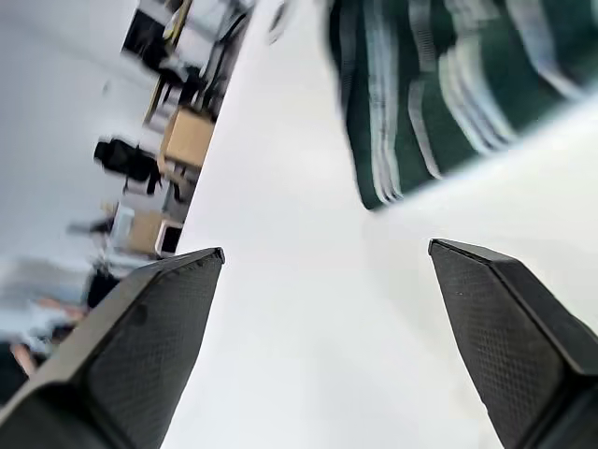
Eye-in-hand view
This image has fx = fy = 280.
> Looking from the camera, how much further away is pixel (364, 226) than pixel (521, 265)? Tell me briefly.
Roughly 111 mm.
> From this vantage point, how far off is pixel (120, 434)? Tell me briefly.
Roughly 55 mm.
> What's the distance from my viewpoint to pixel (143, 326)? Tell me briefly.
Somewhere near 60 mm.
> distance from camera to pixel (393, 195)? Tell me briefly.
163 mm from the camera.
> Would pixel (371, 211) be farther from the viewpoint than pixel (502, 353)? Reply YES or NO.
YES
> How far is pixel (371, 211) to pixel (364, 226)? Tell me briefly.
Somewhere around 10 mm.
